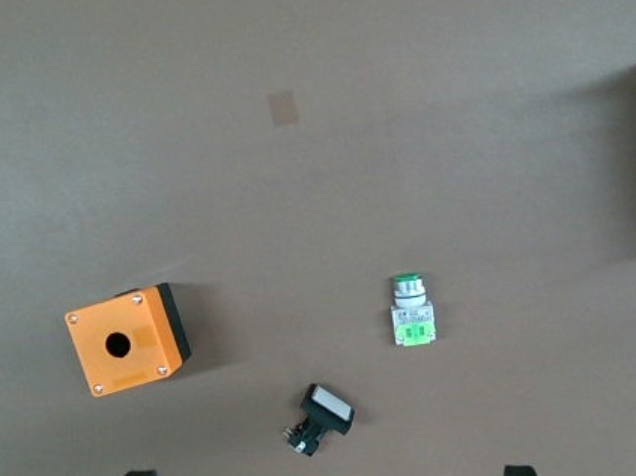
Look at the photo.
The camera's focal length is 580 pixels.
Q: What's the depth of the spot at pixel x=42, y=373 in this frame?
A: Roughly 0.580 m.
Q: Estimate depth: the spot at pixel x=44, y=245.
A: Roughly 0.571 m.
Q: how far is the spot at pixel x=124, y=21 from the spot at pixel x=549, y=379 in real life
A: Roughly 0.520 m.
Q: What's the depth to the spot at pixel x=615, y=391?
A: Roughly 0.538 m.
Q: Where along the depth axis is the spot at pixel x=124, y=21, counting from the camera?
A: Roughly 0.552 m.
